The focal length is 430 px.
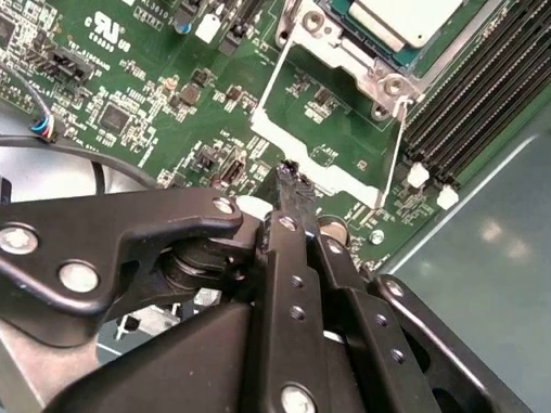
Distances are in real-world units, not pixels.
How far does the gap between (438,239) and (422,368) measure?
132mm

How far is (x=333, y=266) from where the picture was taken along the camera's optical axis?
0.118 metres

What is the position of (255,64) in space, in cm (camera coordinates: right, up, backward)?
(-0.9, 6.3, -19.2)

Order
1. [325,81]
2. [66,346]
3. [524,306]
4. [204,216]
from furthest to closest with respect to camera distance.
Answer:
[325,81], [524,306], [204,216], [66,346]

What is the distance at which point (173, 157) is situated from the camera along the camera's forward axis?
0.210 metres

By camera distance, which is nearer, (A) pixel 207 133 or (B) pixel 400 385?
(B) pixel 400 385

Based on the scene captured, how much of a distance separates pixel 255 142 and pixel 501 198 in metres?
0.119

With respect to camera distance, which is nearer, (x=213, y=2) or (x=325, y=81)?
(x=213, y=2)

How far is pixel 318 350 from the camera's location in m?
0.077

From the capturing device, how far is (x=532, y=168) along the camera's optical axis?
200 millimetres

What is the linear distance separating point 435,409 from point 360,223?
0.530 feet

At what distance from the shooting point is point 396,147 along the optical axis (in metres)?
0.205

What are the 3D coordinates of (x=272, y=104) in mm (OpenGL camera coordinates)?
(-1, 47, -201)

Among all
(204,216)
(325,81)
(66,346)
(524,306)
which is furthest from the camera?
(325,81)

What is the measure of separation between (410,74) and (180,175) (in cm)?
11.8

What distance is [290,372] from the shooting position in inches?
2.67

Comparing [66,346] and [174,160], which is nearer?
[66,346]

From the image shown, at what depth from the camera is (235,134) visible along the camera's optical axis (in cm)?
20.7

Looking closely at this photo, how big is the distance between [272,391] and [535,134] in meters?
0.200

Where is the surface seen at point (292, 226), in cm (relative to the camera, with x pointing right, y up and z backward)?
(0.5, -0.6, -12.5)

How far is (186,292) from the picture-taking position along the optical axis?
0.358 feet

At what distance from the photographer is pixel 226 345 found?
7.6 centimetres

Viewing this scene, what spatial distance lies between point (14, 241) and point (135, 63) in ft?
0.463
